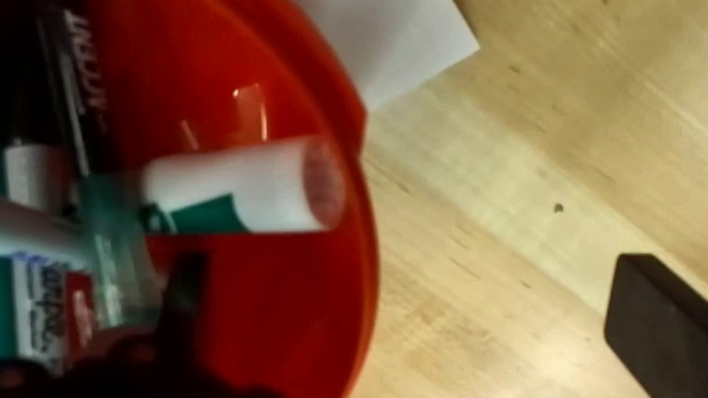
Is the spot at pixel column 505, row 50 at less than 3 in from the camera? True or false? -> false
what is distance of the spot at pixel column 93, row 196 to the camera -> I'd say 5.3 in.
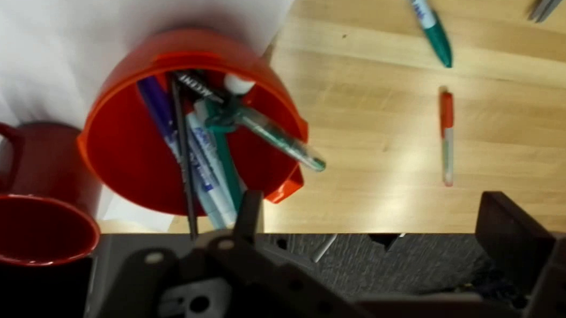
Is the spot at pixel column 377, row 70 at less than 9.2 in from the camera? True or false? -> false
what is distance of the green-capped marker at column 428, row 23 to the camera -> I'd say 11.6 in.
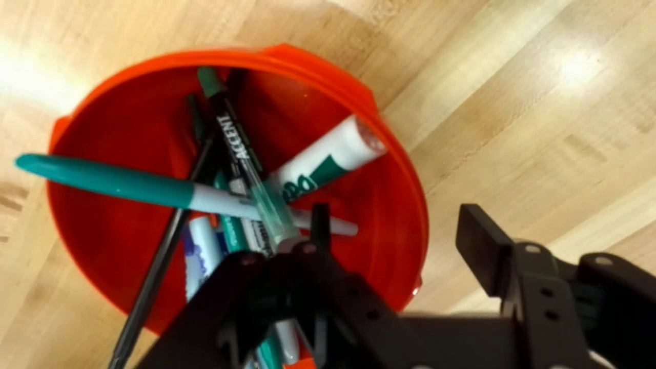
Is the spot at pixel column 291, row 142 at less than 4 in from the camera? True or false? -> false
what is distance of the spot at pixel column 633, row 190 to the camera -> I'd say 8.0 in.
